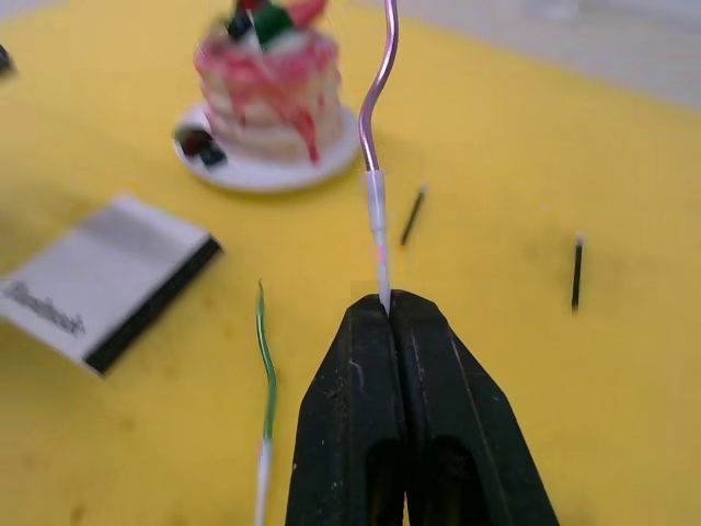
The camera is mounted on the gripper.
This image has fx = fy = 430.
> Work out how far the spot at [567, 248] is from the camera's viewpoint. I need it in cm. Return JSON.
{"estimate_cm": 24.2}
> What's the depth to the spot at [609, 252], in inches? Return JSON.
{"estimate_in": 9.5}
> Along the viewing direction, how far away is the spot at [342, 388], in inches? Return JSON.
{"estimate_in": 2.6}
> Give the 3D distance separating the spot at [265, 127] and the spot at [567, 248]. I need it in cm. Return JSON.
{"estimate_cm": 18.5}
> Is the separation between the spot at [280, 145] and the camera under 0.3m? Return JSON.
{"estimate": true}
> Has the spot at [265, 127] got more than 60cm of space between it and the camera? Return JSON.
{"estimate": false}
